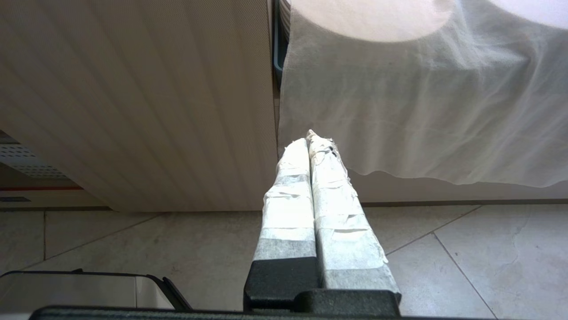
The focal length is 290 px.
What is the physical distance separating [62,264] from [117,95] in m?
0.57

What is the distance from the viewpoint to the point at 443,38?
347mm

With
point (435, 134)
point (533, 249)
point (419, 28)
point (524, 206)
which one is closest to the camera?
point (419, 28)

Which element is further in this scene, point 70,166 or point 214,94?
point 70,166

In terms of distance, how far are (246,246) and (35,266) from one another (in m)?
0.51

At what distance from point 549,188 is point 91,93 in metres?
0.90

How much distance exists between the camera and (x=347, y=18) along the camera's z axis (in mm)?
336

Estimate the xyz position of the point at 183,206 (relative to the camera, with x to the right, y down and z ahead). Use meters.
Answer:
(-0.238, 0.106, 0.677)

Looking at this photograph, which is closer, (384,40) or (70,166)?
(384,40)

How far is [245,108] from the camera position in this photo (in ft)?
1.23

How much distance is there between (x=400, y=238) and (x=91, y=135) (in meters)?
0.67

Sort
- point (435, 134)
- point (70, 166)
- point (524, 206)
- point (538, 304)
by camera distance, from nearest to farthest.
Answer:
point (435, 134), point (70, 166), point (538, 304), point (524, 206)

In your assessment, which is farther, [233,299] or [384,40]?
[233,299]

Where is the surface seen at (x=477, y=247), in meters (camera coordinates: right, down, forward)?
(0.465, 0.204, 0.675)

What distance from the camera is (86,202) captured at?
70.2cm

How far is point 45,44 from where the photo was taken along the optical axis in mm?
288

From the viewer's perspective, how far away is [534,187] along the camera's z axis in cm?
63.5

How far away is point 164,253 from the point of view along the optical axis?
2.266 ft

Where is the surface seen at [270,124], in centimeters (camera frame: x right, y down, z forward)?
(-1.9, -5.3, 40.5)

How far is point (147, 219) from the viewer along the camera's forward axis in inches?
29.06

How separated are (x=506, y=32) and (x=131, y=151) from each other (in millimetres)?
564

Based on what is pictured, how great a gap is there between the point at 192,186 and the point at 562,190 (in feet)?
2.73

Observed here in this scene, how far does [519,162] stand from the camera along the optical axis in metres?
0.51
